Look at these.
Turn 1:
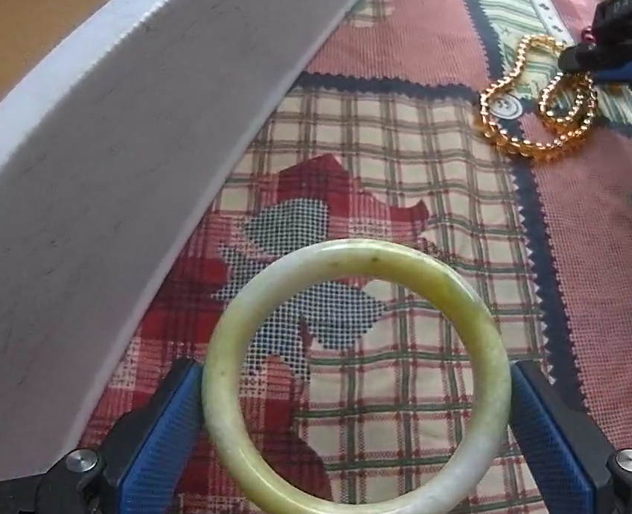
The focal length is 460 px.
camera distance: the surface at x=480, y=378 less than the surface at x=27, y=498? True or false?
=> False.
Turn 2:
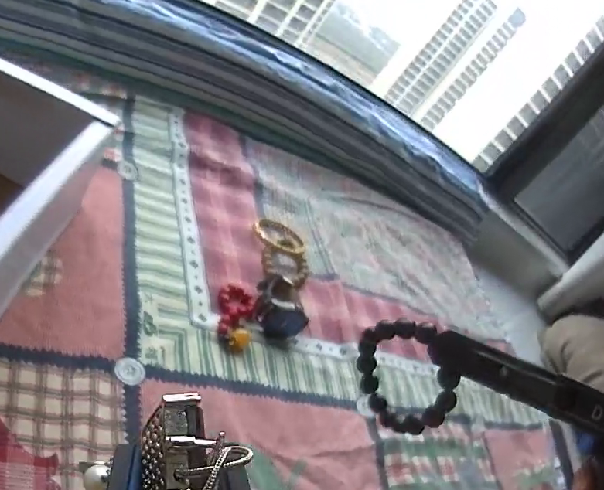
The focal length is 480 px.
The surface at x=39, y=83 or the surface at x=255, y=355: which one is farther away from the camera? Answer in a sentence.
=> When the surface at x=39, y=83 and the surface at x=255, y=355 are compared by camera distance, the farther is the surface at x=255, y=355.
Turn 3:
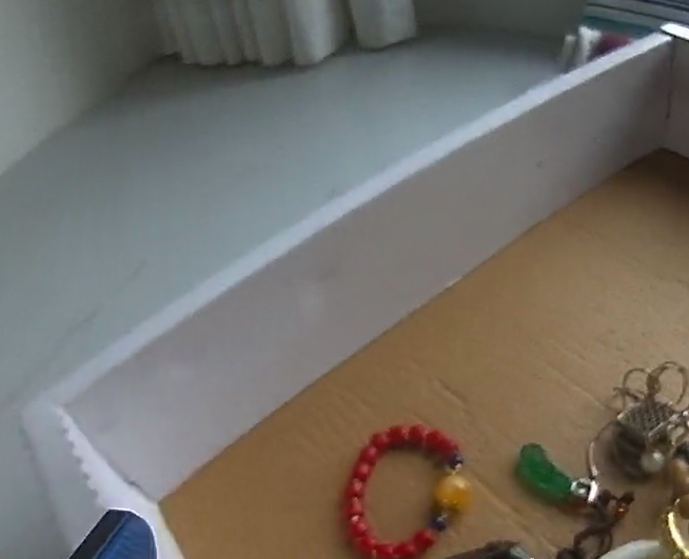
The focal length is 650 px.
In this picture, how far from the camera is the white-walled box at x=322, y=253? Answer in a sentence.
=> The white-walled box at x=322, y=253 sits 320 millimetres from the camera.
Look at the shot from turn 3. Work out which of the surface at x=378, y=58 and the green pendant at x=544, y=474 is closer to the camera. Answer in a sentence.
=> The nearer to the camera, of the surface at x=378, y=58 and the green pendant at x=544, y=474, is the green pendant at x=544, y=474.
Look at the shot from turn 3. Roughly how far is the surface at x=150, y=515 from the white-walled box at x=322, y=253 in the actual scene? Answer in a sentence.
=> The direct distance between the surface at x=150, y=515 and the white-walled box at x=322, y=253 works out to 156 millimetres.
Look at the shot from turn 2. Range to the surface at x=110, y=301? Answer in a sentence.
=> Looking through the camera, the surface at x=110, y=301 is about 351 millimetres away.
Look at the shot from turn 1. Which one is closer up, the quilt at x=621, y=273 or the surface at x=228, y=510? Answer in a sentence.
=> Looking at the quilt at x=621, y=273 and the surface at x=228, y=510, what sits nearer the lens is the surface at x=228, y=510.
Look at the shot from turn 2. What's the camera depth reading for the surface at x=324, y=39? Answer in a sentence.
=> The surface at x=324, y=39 has a depth from the camera of 847 millimetres.
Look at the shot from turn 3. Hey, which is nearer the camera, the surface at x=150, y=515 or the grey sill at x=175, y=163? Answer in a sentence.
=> In the comparison between the surface at x=150, y=515 and the grey sill at x=175, y=163, the closer to the camera is the surface at x=150, y=515.
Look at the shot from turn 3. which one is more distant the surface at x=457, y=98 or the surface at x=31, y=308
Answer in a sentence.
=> Of the two, the surface at x=457, y=98 and the surface at x=31, y=308, the farther is the surface at x=457, y=98.
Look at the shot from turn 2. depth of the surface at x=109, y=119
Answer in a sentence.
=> The camera sees the surface at x=109, y=119 at a depth of 349 millimetres.
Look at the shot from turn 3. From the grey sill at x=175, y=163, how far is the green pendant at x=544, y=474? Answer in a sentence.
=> The real-world distance between the grey sill at x=175, y=163 and the green pendant at x=544, y=474 is approximately 485 millimetres.
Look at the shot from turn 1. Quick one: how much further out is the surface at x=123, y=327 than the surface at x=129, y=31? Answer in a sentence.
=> The surface at x=123, y=327 is more remote from the camera than the surface at x=129, y=31 by 63 millimetres.
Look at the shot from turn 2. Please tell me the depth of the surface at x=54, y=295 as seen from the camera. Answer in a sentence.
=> The depth of the surface at x=54, y=295 is 321 millimetres.
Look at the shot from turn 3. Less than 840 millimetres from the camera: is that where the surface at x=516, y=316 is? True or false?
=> True.
